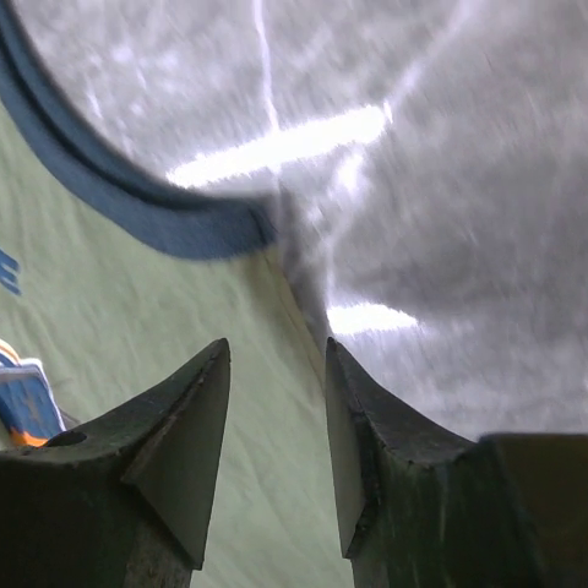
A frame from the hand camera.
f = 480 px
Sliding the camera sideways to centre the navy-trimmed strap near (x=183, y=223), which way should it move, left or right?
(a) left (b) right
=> a
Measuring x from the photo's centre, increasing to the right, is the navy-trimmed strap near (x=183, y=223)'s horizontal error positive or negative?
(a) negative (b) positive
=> a
